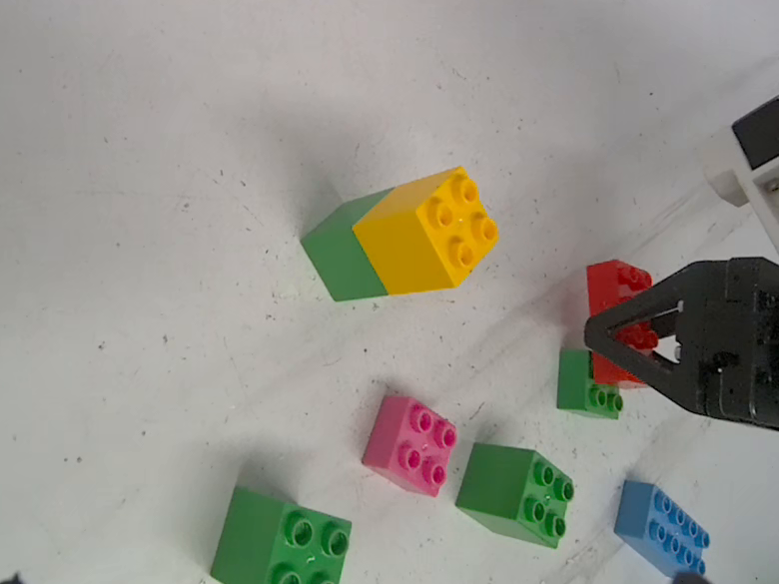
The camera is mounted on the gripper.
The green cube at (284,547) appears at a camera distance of 23.0 cm.
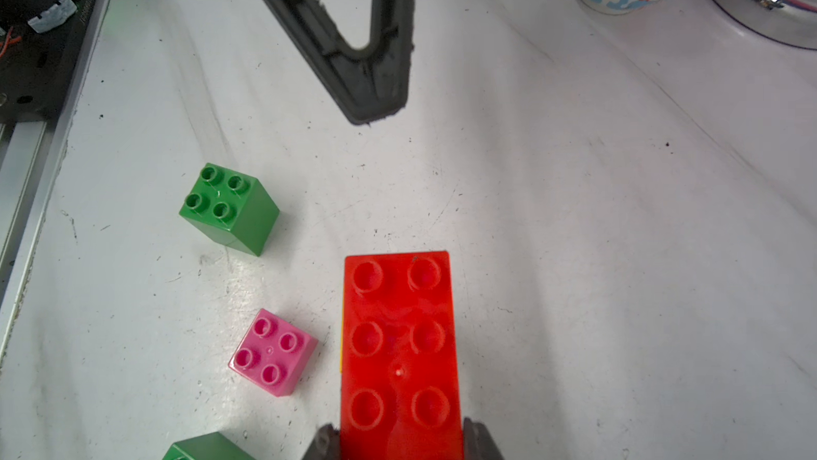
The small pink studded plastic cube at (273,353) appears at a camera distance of 18.0 cm.
